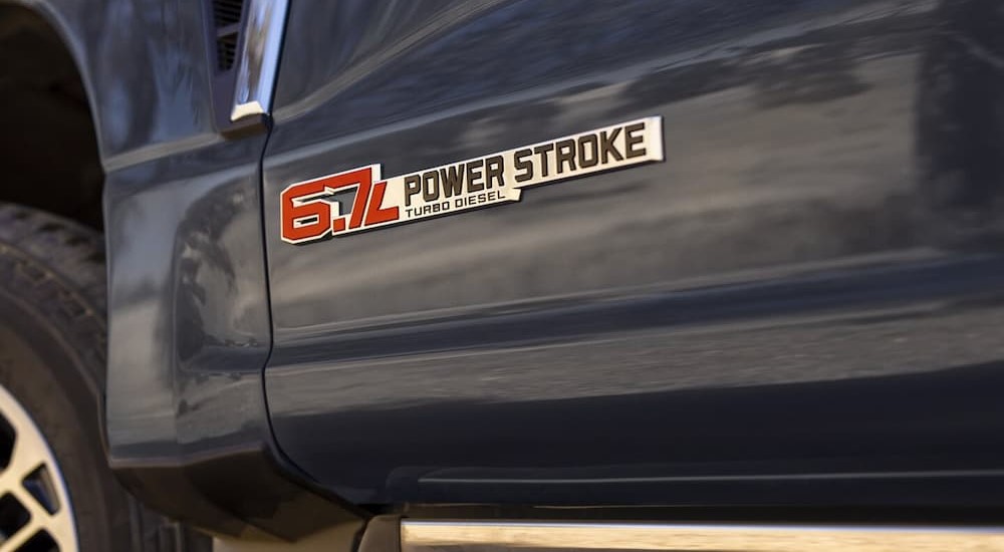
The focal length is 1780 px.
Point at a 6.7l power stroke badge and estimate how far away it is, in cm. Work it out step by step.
Location: (460, 183)
Endpoints: (282, 219), (662, 138)
Size in the image = √((662 - 282)² + (219 - 138)²) = 389 px
Actual size ≈ 31.0 cm
Depth = focal length · actual size / size in the image = 1780 · 31.0 / 389 = 141.9 cm
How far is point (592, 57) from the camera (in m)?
1.36
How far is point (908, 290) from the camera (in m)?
1.19
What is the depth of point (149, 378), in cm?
161.4
